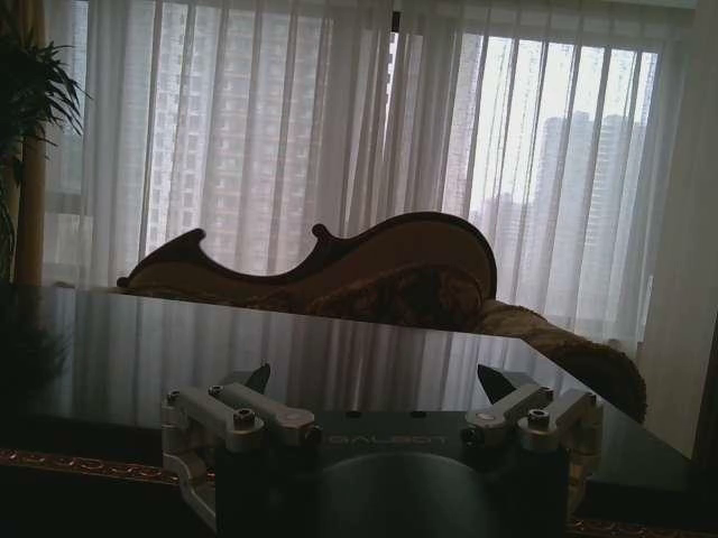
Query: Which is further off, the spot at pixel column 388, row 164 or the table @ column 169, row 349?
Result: spot at pixel column 388, row 164
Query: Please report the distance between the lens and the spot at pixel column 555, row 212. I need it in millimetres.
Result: 2507
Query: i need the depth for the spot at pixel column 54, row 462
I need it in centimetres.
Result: 28.8
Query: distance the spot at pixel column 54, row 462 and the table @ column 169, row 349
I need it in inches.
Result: 6.9
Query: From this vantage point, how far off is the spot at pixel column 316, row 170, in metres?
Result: 2.508
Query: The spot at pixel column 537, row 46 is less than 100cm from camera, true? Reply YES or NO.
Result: NO.
